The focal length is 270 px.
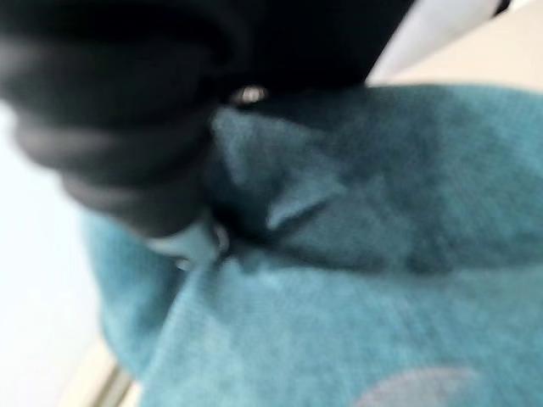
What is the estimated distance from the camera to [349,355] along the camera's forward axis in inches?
3.20

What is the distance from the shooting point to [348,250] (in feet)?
0.31

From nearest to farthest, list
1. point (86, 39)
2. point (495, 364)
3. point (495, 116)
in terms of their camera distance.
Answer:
point (86, 39)
point (495, 364)
point (495, 116)

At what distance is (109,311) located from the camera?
0.10m

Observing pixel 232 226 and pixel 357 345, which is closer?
pixel 357 345

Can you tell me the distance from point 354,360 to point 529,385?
43 millimetres

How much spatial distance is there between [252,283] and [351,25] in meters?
0.09

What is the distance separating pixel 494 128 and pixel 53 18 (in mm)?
123

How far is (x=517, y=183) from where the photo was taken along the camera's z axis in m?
0.09

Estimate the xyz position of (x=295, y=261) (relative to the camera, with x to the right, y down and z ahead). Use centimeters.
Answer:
(1.4, 1.7, 10.0)

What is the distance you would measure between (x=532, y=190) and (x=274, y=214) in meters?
0.09

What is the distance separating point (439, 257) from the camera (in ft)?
0.30

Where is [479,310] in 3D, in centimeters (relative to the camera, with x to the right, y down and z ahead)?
(6.6, 2.8, 8.0)

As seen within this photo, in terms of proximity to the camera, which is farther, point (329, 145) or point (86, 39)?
point (329, 145)

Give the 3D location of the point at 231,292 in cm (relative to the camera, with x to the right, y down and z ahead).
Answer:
(-1.0, 2.8, 10.0)

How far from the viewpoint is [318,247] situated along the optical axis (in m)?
0.10

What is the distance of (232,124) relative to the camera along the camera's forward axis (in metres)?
0.10

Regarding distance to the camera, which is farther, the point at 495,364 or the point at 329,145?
the point at 329,145

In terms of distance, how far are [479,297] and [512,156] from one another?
49 millimetres

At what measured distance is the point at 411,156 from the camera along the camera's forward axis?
10.1 centimetres

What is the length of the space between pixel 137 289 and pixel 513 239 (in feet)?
0.44

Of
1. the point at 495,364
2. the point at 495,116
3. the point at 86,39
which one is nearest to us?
the point at 86,39

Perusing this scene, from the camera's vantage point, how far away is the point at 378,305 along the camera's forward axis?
0.09 m
